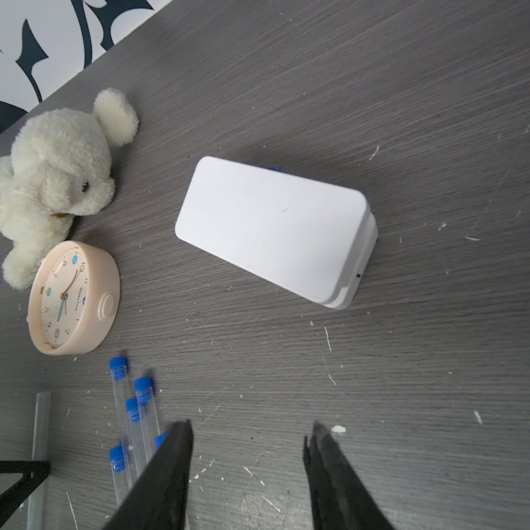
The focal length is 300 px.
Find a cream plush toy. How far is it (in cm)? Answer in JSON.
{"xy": [24, 195], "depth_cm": 29.7}
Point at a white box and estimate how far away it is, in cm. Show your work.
Position in the image: (292, 227)
Edge pixels: (259, 275), (296, 176)
Size in pixels = √((296 - 259)² + (275 - 176)²) = 106 px
Actual size ≈ 6.5 cm
Distance = focal length × actual size / size in pixels = 300 × 6.5 / 106 = 18.4 cm
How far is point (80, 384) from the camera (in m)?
0.35
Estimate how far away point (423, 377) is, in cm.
18.5
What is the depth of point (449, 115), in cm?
20.4
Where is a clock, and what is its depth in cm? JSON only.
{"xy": [74, 297], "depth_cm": 33.4}
